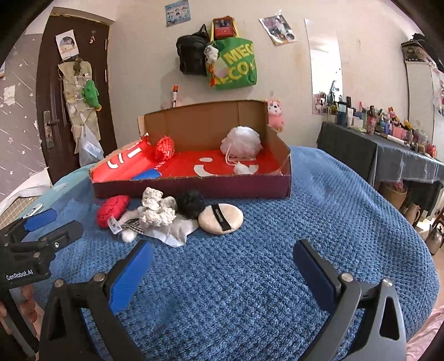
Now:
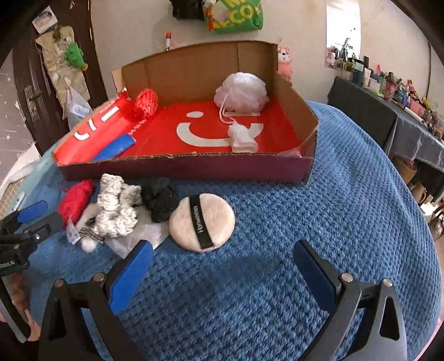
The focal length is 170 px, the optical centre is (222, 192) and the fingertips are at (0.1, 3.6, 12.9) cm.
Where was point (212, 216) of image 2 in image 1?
[228, 213]
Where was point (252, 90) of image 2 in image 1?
[249, 140]
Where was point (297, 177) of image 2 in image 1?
[283, 192]
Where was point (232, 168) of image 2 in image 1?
[238, 186]
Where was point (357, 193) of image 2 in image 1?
[329, 200]
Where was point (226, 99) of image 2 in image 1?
[230, 148]
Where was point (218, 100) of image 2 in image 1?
[224, 149]
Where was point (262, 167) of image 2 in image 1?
[257, 185]
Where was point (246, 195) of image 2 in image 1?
[249, 205]
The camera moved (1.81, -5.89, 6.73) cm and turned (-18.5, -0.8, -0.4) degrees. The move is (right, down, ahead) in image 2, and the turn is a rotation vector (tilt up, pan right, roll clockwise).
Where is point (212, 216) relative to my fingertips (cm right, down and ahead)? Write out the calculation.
Same point in image 1: (228, 213)
Lens distortion: small
With the camera's turn undone = (228, 213) rotated by (18.5, 0.8, 0.4) degrees = (231, 158)
Disparity in y = 158 − 216 = -58 px
Pixels from centre = 158 − 192 = -34 px
Depth = (focal length × move down − pixels from centre × move ahead) ÷ disparity = (170 × (-5.89) − (-34) × 6.73) ÷ (-58) = (-1001.3 − (-228.82)) ÷ (-58) = -772.48 ÷ (-58) = 13.3 cm
Right of the camera = (x − centre x) × depth ÷ focal length = (212 − 222) × 13.3 ÷ 170 = -0.8 cm
Down from the camera = (y − centre y) × depth ÷ focal length = (216 − 192) × 13.3 ÷ 170 = 1.9 cm
Offset = (right, down, depth) − fingertips = (-0.8, 1.9, 13.3) − (0.1, 3.6, 12.9) = (-0.9, -1.7, 0.4) cm
Would closing now pinch that exact spot? maybe
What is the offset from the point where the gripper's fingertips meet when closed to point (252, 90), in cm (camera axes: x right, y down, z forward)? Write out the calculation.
Same point in image 1: (249, 140)
Lens distortion: too large to triangulate
Depth ≈ 24.1 cm
Right of the camera ≈ 5.0 cm
Down from the camera ≈ -16.9 cm
Offset = (right, down, depth) − fingertips = (5.0, -16.9, 24.1) − (0.1, 3.6, 12.9) = (4.9, -20.5, 11.2) cm
Would closing now pinch that exact spot? no
